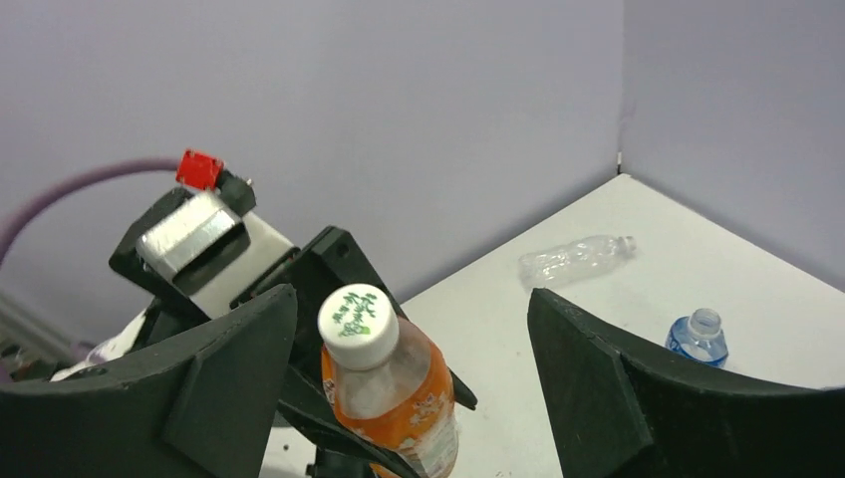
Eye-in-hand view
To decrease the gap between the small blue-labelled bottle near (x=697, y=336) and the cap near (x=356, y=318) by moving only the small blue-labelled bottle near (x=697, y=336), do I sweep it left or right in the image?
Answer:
Left.
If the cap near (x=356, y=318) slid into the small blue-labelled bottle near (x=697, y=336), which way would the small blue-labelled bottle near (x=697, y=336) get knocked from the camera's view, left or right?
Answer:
Right.
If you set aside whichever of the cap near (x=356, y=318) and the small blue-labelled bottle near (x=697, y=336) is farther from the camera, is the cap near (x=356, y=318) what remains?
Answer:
Yes.
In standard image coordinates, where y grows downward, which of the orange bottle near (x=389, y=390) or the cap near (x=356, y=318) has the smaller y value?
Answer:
The cap.
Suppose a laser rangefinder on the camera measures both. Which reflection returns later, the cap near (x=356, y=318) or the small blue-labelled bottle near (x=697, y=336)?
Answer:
The small blue-labelled bottle.
